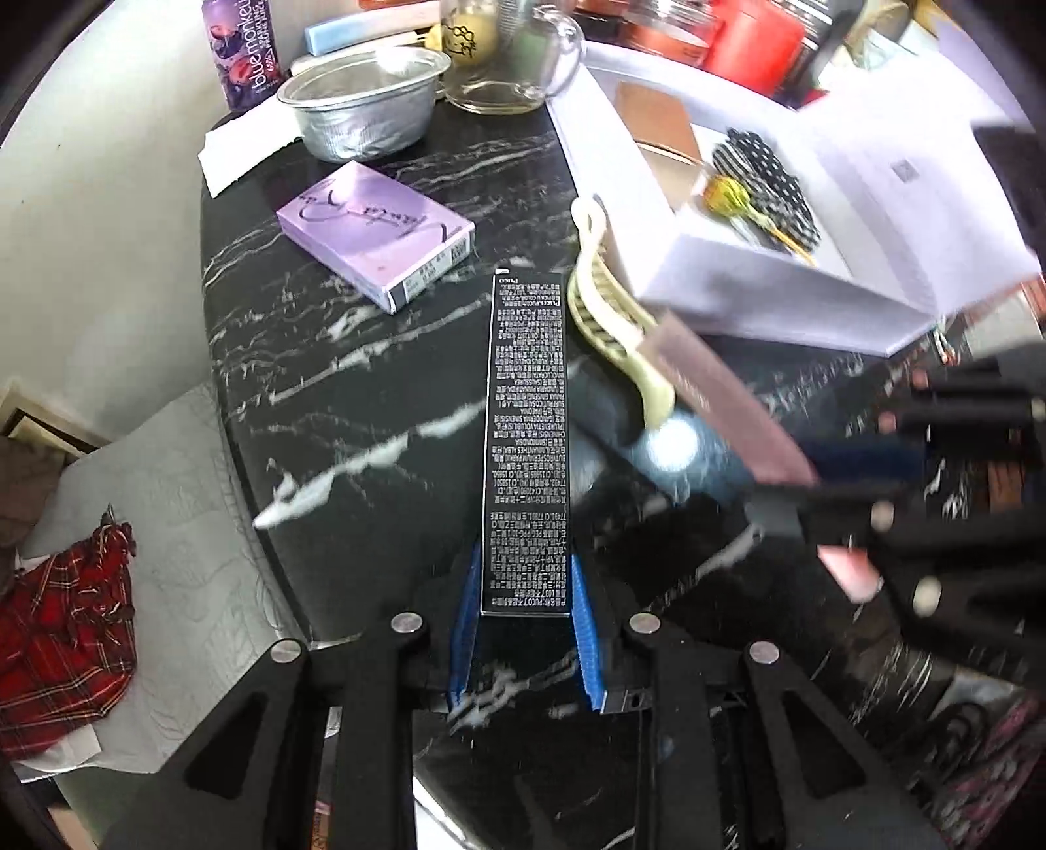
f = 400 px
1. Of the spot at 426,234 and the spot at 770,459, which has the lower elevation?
the spot at 426,234
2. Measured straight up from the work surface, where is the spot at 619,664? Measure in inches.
2.2 inches
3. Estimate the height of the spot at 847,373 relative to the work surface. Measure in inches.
0.0 inches
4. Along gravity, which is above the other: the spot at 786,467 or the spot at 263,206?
the spot at 786,467
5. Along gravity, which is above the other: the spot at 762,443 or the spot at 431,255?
the spot at 762,443
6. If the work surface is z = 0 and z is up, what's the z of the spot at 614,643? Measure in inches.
2.1 inches
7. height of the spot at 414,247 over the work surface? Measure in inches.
0.6 inches
